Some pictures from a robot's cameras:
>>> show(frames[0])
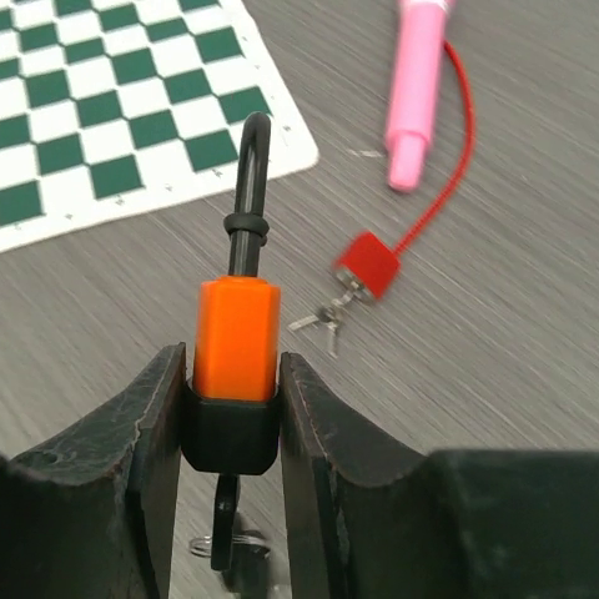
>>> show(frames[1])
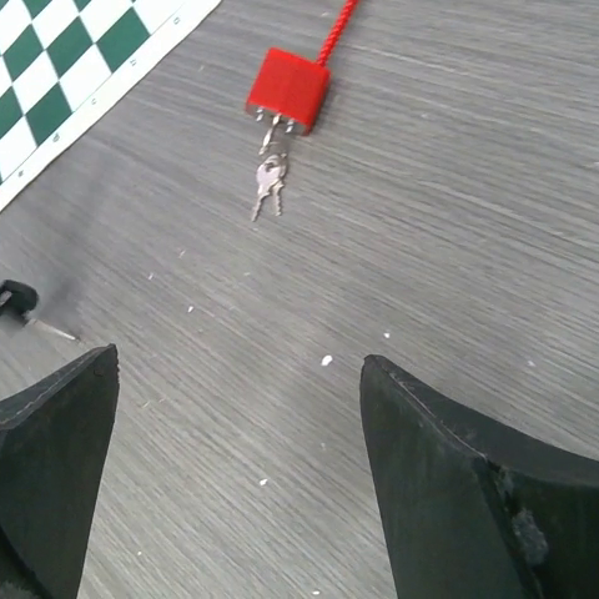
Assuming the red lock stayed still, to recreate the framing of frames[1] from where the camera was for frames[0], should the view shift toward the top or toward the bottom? Toward the bottom.
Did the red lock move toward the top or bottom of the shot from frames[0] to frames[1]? Top.
